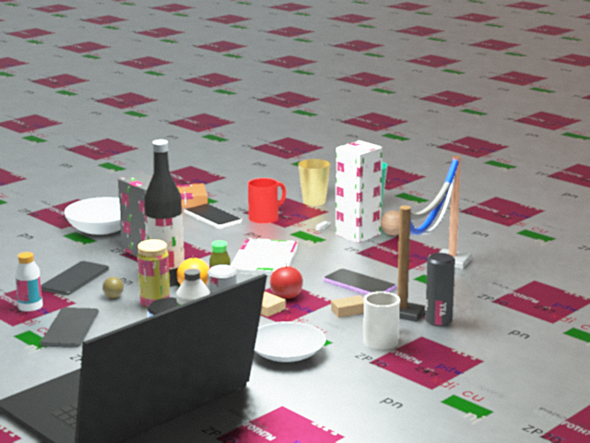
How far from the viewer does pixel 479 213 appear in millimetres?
2907

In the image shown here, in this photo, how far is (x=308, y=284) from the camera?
8.265ft

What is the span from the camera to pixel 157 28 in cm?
494.9

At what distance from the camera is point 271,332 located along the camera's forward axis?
2.27 metres

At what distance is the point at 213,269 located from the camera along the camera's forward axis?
2.26 m

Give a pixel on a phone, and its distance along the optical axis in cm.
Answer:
[70, 328], 231.4 cm

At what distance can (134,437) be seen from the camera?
1952 mm

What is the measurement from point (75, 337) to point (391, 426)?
0.65 metres

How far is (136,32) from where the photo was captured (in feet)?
15.97

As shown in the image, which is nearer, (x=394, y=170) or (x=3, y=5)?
(x=394, y=170)

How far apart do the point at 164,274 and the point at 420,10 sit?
3.15 metres

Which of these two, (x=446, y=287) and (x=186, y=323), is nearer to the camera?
(x=186, y=323)

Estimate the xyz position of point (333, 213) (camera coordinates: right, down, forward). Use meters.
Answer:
(0.092, -0.019, 2.913)

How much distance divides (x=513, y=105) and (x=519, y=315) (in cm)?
155.5

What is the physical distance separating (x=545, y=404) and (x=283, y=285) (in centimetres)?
60.9

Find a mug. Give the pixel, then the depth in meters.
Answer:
(381, 320), 2.219 meters

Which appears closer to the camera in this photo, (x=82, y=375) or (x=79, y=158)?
(x=82, y=375)

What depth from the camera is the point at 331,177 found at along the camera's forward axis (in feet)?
10.38

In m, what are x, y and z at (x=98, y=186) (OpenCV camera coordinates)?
(-0.503, -0.088, 3.107)
